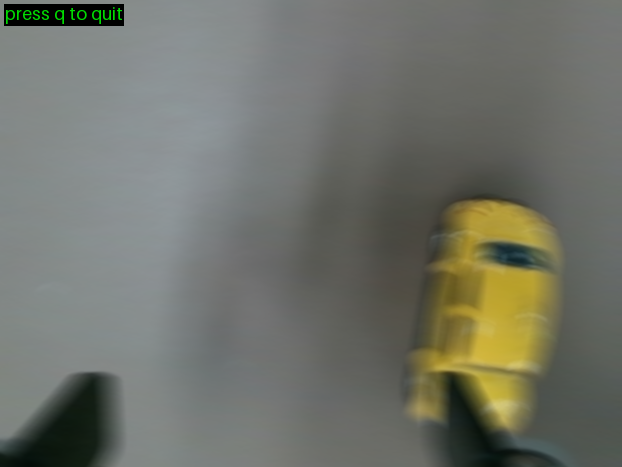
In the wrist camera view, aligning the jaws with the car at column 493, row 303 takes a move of 8.8 cm to the right and 0.2 cm up.
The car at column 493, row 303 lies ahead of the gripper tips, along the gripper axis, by 6.8 cm.
